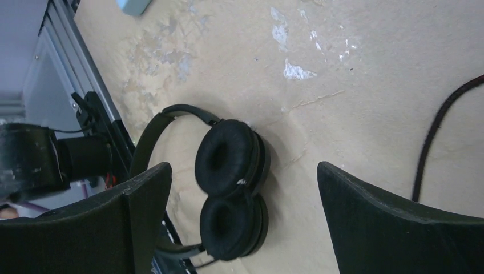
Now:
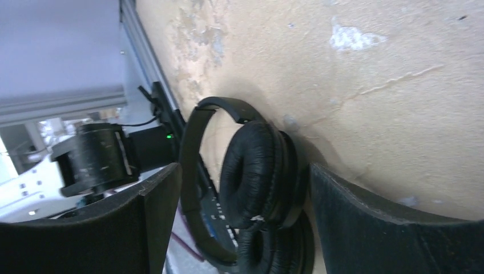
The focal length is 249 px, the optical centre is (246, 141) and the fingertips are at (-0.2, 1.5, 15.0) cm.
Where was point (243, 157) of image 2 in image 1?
[224, 145]
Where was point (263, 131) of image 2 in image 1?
[242, 125]
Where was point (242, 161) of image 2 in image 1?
[221, 149]
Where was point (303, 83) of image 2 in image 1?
[262, 98]
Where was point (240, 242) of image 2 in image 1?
[205, 220]
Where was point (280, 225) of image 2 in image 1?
[252, 192]
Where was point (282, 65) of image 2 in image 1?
[246, 85]
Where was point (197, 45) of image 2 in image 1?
[160, 63]
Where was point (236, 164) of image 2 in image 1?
[213, 152]
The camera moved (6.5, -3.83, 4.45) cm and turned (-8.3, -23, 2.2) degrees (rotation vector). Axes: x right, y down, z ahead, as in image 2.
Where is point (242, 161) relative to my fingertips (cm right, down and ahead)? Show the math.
Same point in image 1: (221, 149)
Lens distortion: small
With the camera's turn undone = (221, 149) rotated by (8.3, 23, -2.2) degrees = (323, 111)
Shift in x = 323 − 242 = 81 px
Pixels from centre = 323 − 246 = 77 px
Depth = (focal length × move right − pixels from centre × move ahead) / shift = (249 × 6.5 − 77 × 4.45) / 81 = (1618.5 − 342.65) / 81 = 1275.85 / 81 = 15.8 cm
Right of the camera = (x − centre x) × depth / focal length = (242 − 246) × 15.8 / 249 = -0.3 cm
Down from the camera = (y − centre y) × depth / focal length = (161 − 141) × 15.8 / 249 = 1.3 cm
From the fingertips = (right, down, depth) − fingertips = (-0.3, 1.3, 15.8) − (-0.2, 1.5, 15.0) = (-0.1, -0.2, 0.8) cm
If I closed now, would that point be between the fingertips? maybe
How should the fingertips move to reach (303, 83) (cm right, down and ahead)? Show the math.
Same point in image 1: (262, 98)
Lens distortion: small
With the camera's turn undone = (262, 98) rotated by (8.3, 23, -2.2) degrees = (371, 49)
Shift in x = 371 − 303 = 68 px
Pixels from centre = 371 − 246 = 125 px
Depth = (focal length × move right − pixels from centre × move ahead) / shift = (249 × 6.5 − 125 × 4.45) / 68 = (1618.5 − 556.25) / 68 = 1062.25 / 68 = 15.6 cm
Right of the camera = (x − centre x) × depth / focal length = (303 − 246) × 15.6 / 249 = 3.6 cm
Down from the camera = (y − centre y) × depth / focal length = (83 − 141) × 15.6 / 249 = -3.6 cm
From the fingertips = (right, down, depth) − fingertips = (3.6, -3.6, 15.6) − (-0.2, 1.5, 15.0) = (3.8, -5.1, 0.6) cm
If I closed now, would that point be between the fingertips? no
